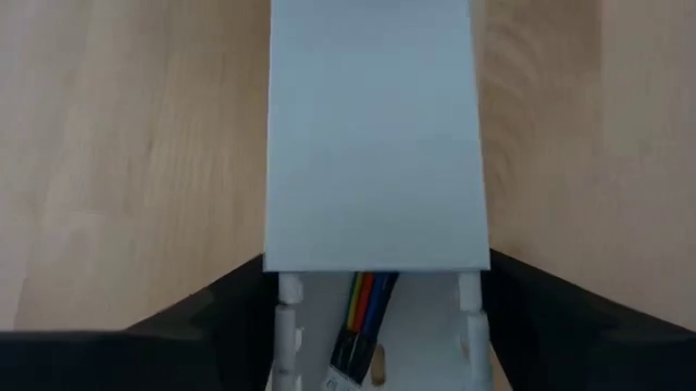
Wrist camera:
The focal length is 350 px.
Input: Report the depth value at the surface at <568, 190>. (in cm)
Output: 12.9cm from the camera.
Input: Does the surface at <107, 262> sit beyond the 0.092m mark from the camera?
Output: yes
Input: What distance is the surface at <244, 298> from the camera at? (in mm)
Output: Around 71mm.
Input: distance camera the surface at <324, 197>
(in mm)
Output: It's roughly 83mm from the lens.
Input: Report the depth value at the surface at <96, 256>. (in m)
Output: 0.143m.
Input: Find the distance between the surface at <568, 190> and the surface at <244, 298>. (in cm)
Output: Somewhere around 12.0cm.
